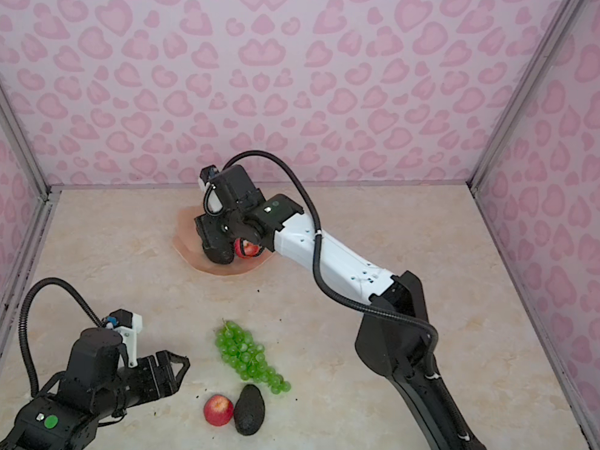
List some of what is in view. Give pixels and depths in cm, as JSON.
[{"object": "dark avocado", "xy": [248, 415], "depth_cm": 80.0}, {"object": "green fake grape bunch", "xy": [234, 343], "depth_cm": 90.7}]
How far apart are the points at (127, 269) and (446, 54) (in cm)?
86.2
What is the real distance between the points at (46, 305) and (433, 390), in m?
0.80
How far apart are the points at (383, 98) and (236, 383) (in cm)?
72.4
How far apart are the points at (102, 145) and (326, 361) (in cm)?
75.5
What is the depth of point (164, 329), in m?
0.98
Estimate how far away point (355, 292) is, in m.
0.61
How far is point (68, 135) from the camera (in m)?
1.15
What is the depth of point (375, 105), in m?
1.08
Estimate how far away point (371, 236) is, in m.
1.12
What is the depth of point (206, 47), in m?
0.98
